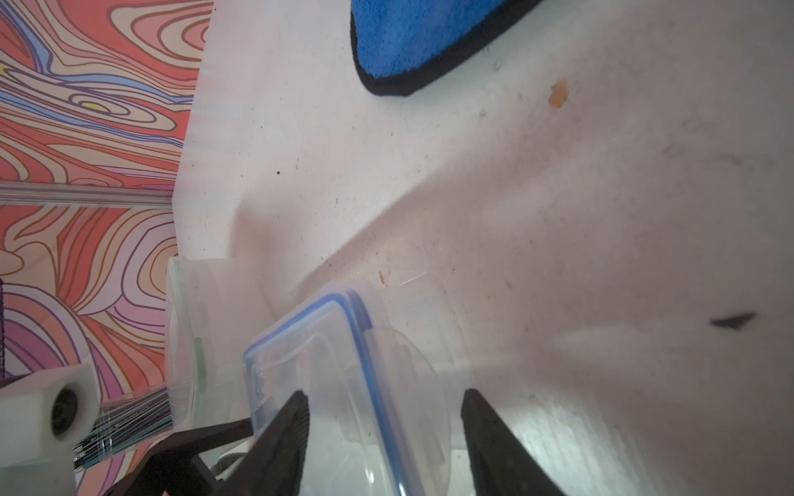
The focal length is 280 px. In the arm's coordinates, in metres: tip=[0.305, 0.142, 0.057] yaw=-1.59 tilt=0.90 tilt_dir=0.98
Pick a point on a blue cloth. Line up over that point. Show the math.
Blue cloth: at (406, 32)
Where the gripper would land: (463, 363)
Offset right in the image ≈ -0.022 m
Offset up in the image ≈ 0.144 m
Image right, in the arm's axes = (cos(yaw), sin(yaw)) = (cos(-1.59), sin(-1.59)) = (-0.019, -1.000)
Image up, in the arm's axes = (-sin(yaw), cos(yaw)) = (1.000, -0.019)
Move = offset right * image right + offset up * image up = -0.022 * (-0.019, -1.000) + 0.144 * (1.000, -0.019) = (0.144, 0.019) m
New position = tip + move = (0.305, 0.142) + (0.144, 0.019) = (0.449, 0.161) m
Distance to move = sqrt(0.144^2 + 0.019^2) = 0.145 m
Lined up to begin with (within 0.02 m)? 0.145 >= 0.02, so no
